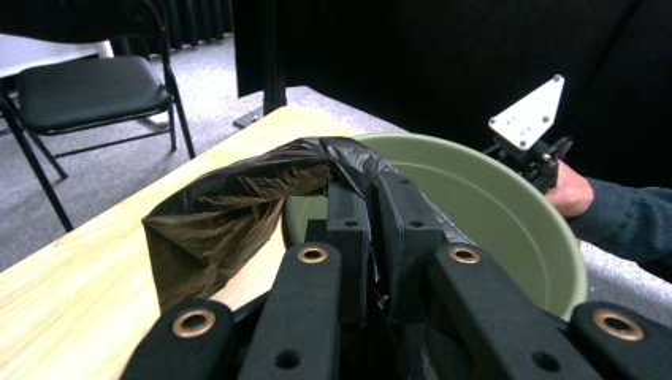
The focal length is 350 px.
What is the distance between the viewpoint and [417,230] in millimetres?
78

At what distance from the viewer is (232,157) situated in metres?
0.597

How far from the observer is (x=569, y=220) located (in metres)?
0.418

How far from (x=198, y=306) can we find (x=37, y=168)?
48.28 inches

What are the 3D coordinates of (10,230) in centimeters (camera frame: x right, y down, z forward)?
(-109.5, 13.4, 114.9)

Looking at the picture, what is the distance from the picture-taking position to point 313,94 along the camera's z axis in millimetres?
1939

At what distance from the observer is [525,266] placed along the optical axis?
0.919 ft

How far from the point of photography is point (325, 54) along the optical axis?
1625 millimetres

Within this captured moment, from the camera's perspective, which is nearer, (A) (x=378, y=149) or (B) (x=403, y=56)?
(A) (x=378, y=149)

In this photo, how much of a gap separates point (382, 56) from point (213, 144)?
86.6cm

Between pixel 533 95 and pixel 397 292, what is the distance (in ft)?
1.157

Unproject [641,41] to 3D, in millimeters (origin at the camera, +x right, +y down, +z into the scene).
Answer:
(874, -426, 981)

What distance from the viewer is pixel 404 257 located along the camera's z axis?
80mm

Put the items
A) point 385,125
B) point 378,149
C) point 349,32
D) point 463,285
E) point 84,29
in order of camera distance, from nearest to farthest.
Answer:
1. point 463,285
2. point 378,149
3. point 84,29
4. point 349,32
5. point 385,125

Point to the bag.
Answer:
(229, 214)

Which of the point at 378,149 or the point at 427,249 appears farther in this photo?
the point at 378,149

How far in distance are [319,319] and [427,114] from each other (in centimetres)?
151.5

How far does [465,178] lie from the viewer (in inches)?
13.13
